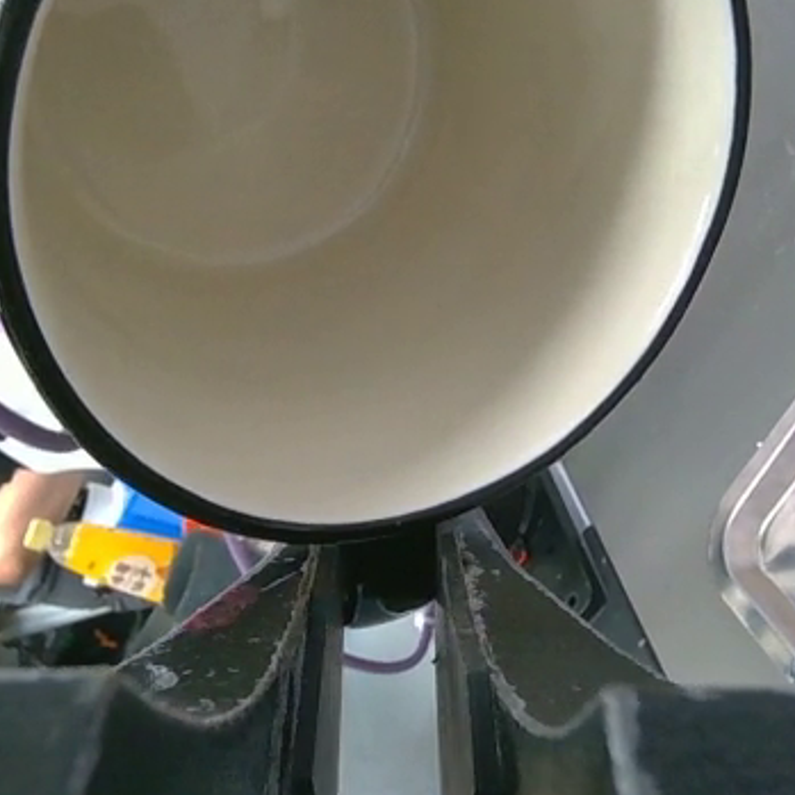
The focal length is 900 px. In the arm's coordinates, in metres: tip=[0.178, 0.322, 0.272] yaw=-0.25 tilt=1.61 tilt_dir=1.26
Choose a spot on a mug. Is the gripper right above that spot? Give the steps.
Mug: pixel (365, 169)
Spot straight below the gripper: right of the image
Gap right in the image: about 0.029 m (measured parallel to the ground, though from here the point appears left of the landing spot)
Gap up in the image: about 0.040 m
Image right, in the arm's axes = (cos(yaw), sin(yaw)) = (cos(-0.25), sin(-0.25)) = (0.969, -0.247)
Image up, in the arm's axes = (-sin(yaw), cos(yaw)) = (0.247, 0.969)
Move = gap right * image right + gap up * image up = 0.029 * (0.969, -0.247) + 0.040 * (0.247, 0.969) = (0.038, 0.032) m
Goal = tip + move = (0.178, 0.322) + (0.038, 0.032) = (0.216, 0.354) m
Length of the move = sqrt(0.038^2 + 0.032^2) = 0.050 m
Lined up (within 0.02 m)? 0.050 >= 0.02, so no
